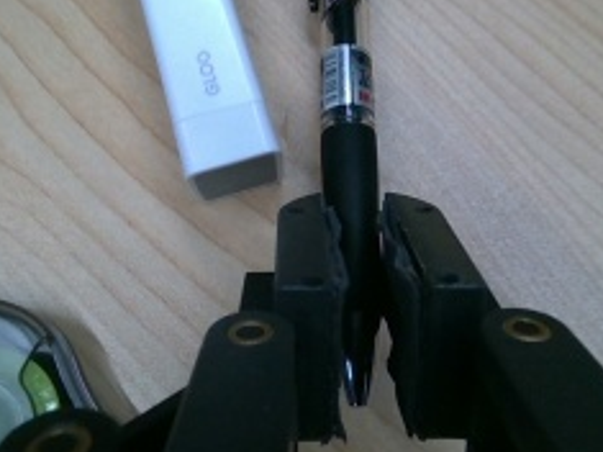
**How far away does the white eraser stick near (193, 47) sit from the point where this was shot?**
I'd estimate 11.4 centimetres.

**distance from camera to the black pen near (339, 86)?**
10.5 centimetres, roughly.

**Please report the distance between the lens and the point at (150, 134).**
Estimated at 13.1 centimetres.

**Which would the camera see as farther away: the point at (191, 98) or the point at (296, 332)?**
The point at (191, 98) lies farther out.

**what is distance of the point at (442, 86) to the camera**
Estimated at 13.5 centimetres.

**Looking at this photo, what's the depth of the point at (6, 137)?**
Somewhere near 13.2 centimetres.

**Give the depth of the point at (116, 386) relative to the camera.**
11.6 centimetres or so.

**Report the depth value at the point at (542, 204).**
Looks like 12.7 centimetres.

